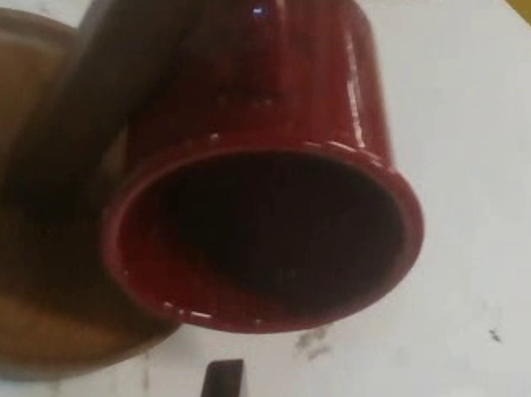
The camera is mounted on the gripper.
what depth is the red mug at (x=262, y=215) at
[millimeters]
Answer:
365 millimeters
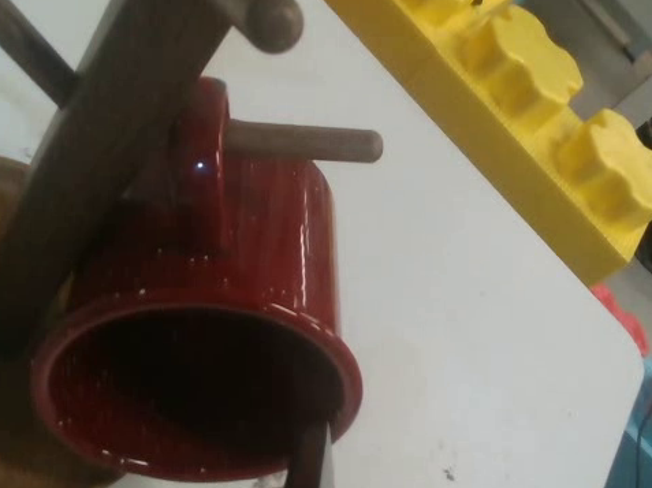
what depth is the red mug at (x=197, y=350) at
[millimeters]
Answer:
326 millimeters
